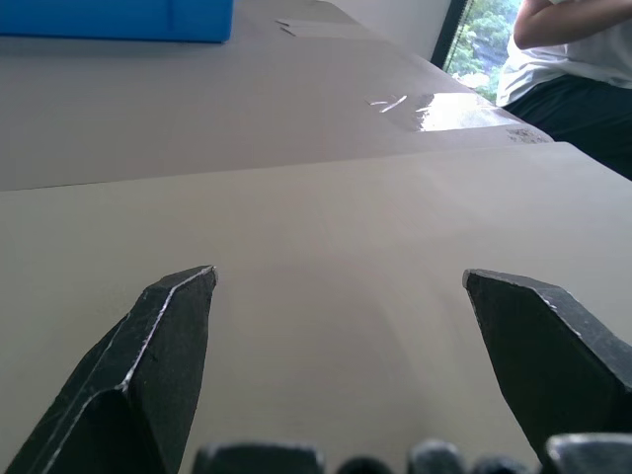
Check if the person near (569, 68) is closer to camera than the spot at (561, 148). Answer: No.
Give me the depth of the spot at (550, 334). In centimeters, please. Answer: Around 7 centimeters.
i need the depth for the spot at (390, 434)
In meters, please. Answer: Around 0.09 meters.
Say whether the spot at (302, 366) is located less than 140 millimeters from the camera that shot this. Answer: Yes.
